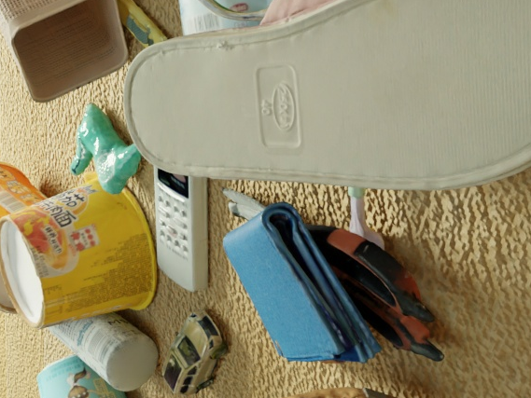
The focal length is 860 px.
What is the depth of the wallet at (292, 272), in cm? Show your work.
Edge pixels: (266, 206), (363, 363)
True span ≈ 11.6 cm
Span in pixels = √((363 - 266)² + (363 - 206)²) = 185 px
Depth = focal length · true span / span in pixels = 860 · 11.6 / 185 = 53.9 cm
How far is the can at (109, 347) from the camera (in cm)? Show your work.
Edge pixels: (66, 321), (140, 387)
True span ≈ 10.0 cm
Span in pixels = √((140 - 66)² + (387 - 321)²) = 99 px
Depth = focal length · true span / span in pixels = 860 · 10.0 / 99 = 86.9 cm
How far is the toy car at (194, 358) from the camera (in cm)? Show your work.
Edge pixels: (208, 313), (174, 392)
True span ≈ 7.3 cm
Span in pixels = √((208 - 174)² + (392 - 313)²) = 86 px
Depth = focal length · true span / span in pixels = 860 · 7.3 / 86 = 73.0 cm
